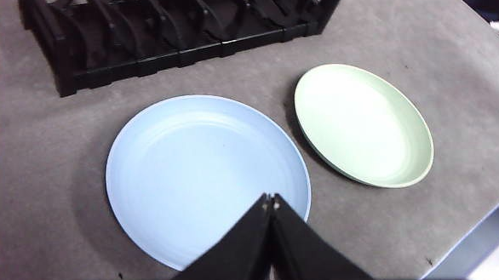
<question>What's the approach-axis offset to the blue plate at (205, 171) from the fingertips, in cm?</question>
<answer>24.3 centimetres from the fingertips.</answer>
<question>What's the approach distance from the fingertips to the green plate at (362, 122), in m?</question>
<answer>0.389 metres along the approach axis.</answer>
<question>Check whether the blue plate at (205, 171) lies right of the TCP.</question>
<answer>no</answer>
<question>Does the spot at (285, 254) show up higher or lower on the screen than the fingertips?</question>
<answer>The spot at (285, 254) is lower in the camera image.</answer>
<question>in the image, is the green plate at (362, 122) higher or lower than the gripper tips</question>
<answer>In the image, the green plate at (362, 122) appears higher than the gripper tips.</answer>
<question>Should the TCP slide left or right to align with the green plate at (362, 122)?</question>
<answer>Right, I think.</answer>
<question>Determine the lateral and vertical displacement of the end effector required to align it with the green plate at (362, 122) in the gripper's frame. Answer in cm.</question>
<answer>The gripper should go 12.7 centimetres to the right and 10.7 centimetres down.</answer>
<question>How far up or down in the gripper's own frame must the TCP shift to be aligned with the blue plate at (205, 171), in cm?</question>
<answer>In the gripper's frame, the vertical correction needed to align with the blue plate at (205, 171) is 10.9 centimetres down.</answer>
